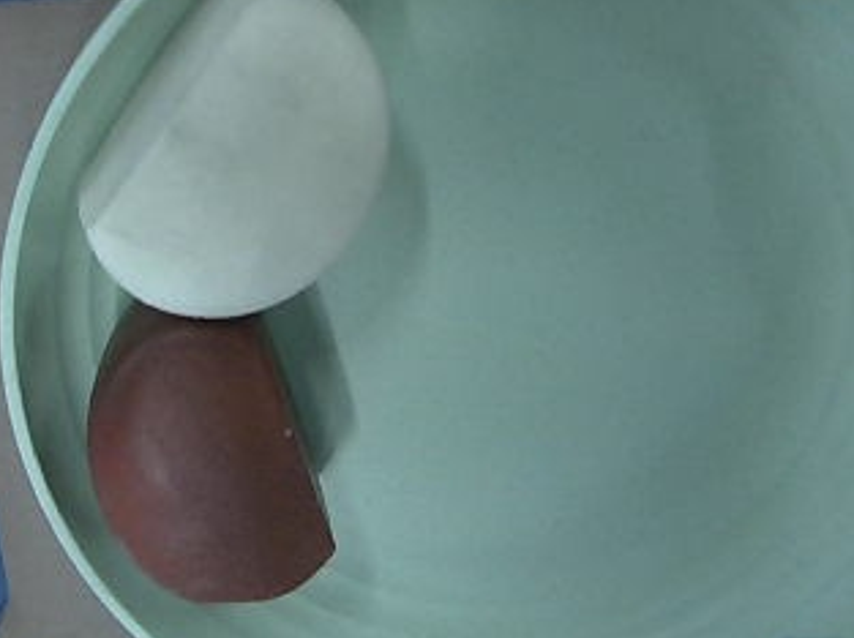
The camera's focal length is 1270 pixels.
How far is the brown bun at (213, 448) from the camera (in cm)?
24.2
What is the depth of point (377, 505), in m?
0.280
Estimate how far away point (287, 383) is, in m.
0.269
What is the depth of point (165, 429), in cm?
23.6
